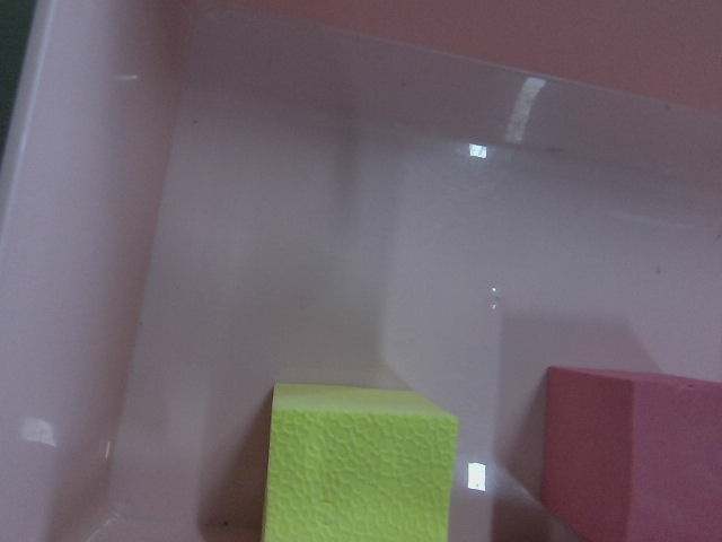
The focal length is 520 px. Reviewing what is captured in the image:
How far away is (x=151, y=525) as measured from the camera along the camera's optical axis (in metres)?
0.220

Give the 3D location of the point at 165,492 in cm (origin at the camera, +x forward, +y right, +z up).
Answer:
(22.3, -8.3, -9.3)

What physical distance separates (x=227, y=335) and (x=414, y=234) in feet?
0.315

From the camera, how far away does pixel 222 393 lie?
227 mm

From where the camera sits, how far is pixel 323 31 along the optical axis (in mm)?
216

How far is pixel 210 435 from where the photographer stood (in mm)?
226

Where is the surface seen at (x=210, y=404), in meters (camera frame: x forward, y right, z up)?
(0.227, -0.065, -0.056)

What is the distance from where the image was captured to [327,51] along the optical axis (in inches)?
8.74

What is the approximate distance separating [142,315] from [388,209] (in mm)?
118

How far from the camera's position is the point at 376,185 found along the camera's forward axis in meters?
0.243

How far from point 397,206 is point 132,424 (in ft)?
0.492

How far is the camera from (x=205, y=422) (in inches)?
8.90

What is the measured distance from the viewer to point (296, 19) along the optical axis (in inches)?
8.36

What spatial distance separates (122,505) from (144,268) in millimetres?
100

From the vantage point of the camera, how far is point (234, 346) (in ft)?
0.751

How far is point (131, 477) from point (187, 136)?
0.486ft

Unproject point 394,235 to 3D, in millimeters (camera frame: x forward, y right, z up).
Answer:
(243, 15, 18)
